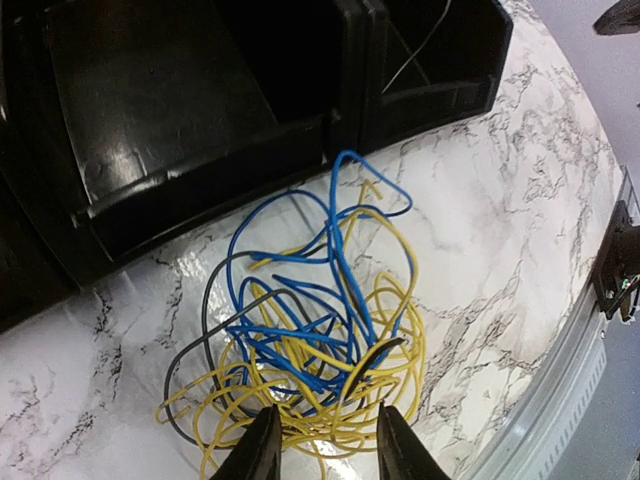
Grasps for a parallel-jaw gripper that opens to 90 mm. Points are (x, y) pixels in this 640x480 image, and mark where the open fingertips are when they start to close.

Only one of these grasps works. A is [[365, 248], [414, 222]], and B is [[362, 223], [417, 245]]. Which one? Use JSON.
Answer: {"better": "A", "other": "slips"}

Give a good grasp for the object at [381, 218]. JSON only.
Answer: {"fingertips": [[373, 253], [418, 239]]}

